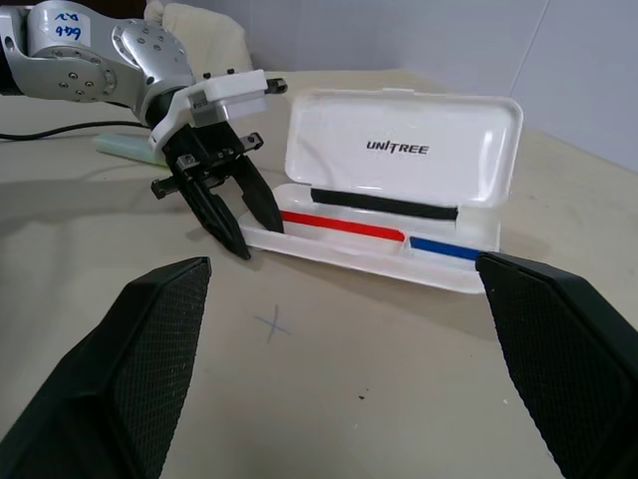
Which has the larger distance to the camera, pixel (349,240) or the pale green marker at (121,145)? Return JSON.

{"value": "pale green marker at (121,145)"}

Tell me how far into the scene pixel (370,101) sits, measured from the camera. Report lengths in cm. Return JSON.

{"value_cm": 34.9}

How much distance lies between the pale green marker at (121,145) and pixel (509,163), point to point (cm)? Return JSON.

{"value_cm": 37.4}

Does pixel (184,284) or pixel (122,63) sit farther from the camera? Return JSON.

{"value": "pixel (122,63)"}

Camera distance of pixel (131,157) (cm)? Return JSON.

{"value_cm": 41.3}

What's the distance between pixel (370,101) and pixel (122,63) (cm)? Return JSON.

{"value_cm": 20.2}

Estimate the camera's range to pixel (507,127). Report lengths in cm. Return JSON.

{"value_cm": 30.0}

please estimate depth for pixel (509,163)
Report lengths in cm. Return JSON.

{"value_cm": 30.5}

